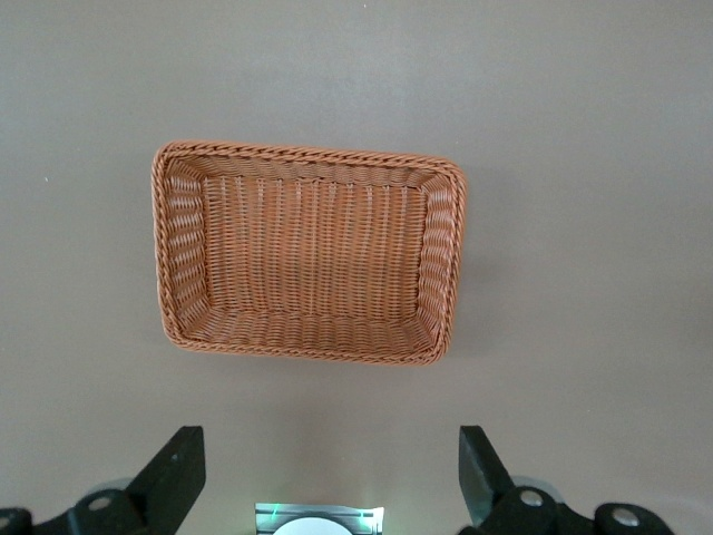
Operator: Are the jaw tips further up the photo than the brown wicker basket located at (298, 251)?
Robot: no
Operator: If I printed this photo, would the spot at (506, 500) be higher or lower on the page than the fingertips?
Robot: lower
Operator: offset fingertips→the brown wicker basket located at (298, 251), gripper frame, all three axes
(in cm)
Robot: left: 6.9 cm, up: 5.5 cm, forward: 39.3 cm
